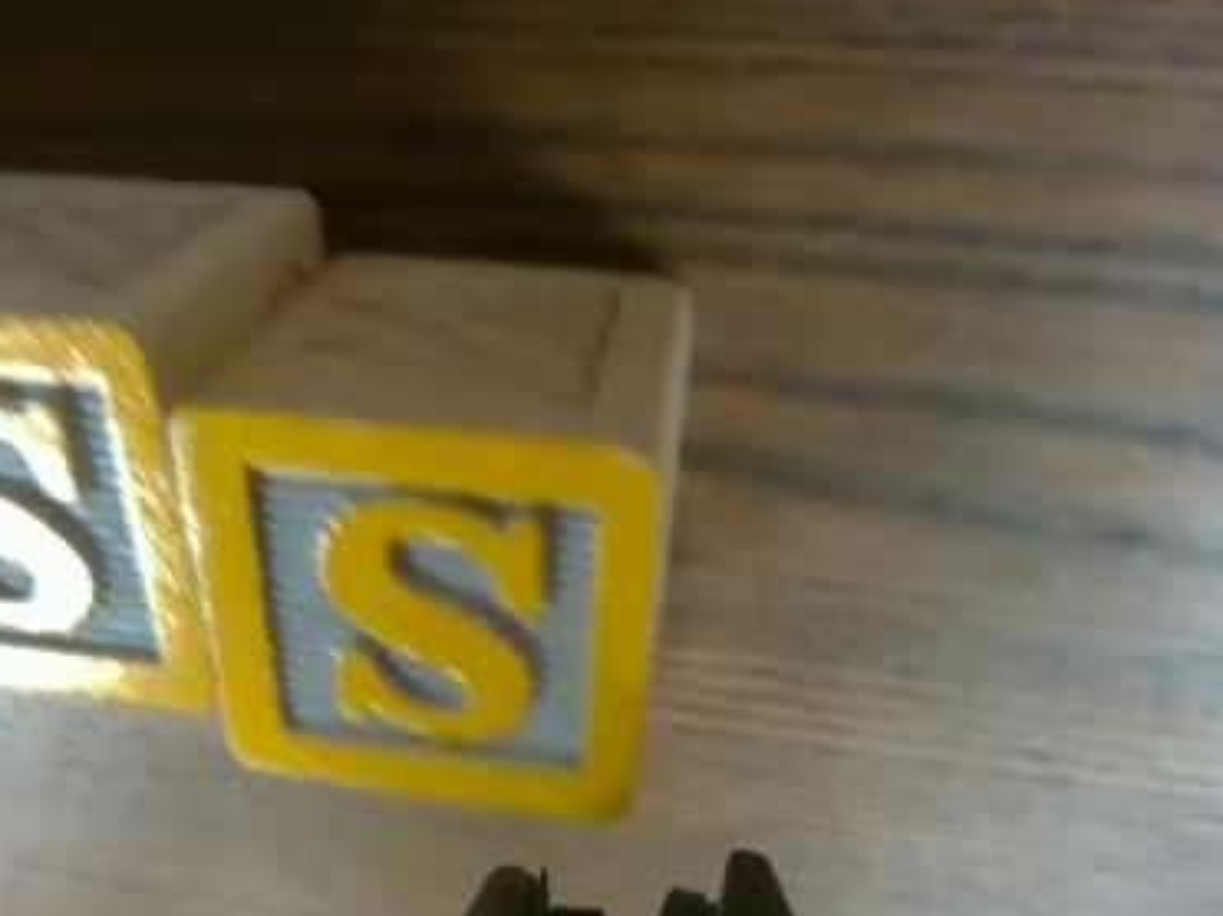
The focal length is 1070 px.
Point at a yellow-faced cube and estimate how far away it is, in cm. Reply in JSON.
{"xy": [430, 433], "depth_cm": 6.3}
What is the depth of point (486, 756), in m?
0.08
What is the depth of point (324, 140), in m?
0.09
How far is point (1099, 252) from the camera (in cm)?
8.1
